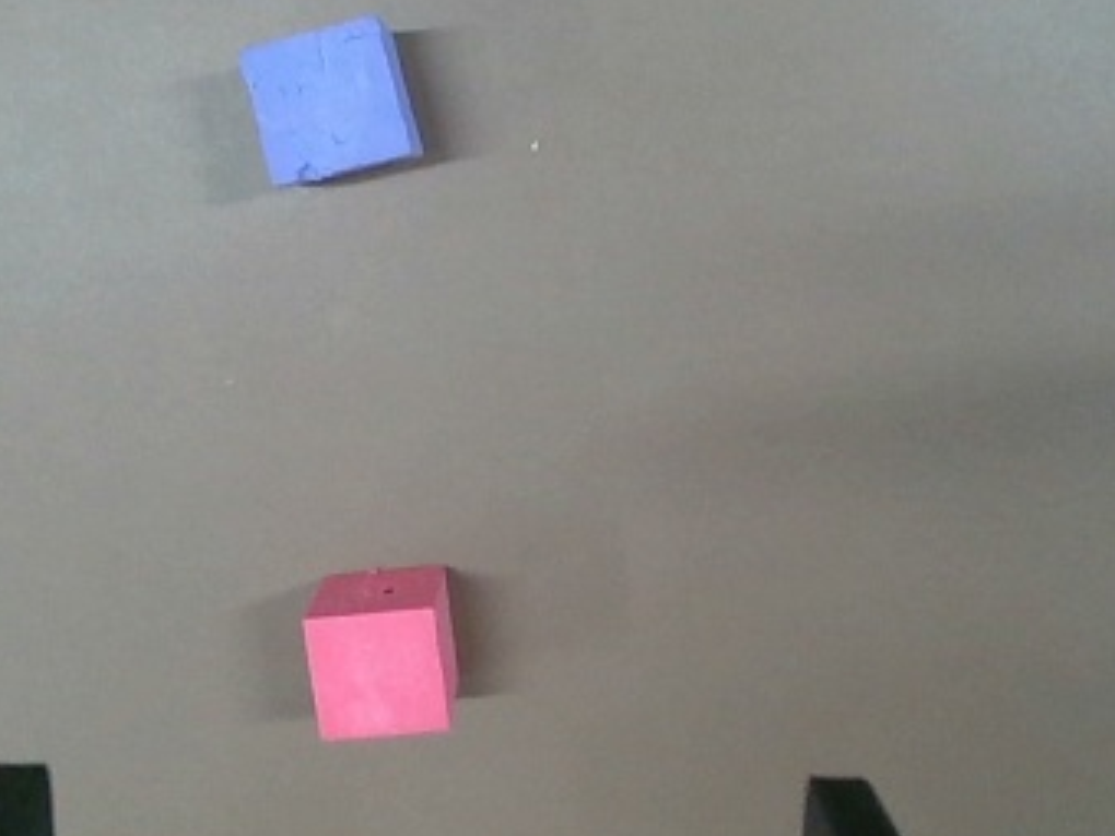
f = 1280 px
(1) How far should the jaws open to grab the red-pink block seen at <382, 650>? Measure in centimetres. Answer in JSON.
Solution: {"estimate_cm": 6.5}
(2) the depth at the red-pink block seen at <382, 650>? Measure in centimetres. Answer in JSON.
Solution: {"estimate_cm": 57.5}
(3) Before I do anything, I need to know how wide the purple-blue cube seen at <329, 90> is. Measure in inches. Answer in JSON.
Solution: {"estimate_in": 2.6}
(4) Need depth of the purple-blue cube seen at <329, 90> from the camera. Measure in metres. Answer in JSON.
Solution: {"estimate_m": 0.537}
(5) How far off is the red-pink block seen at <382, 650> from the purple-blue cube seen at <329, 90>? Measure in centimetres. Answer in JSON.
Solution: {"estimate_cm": 24.9}
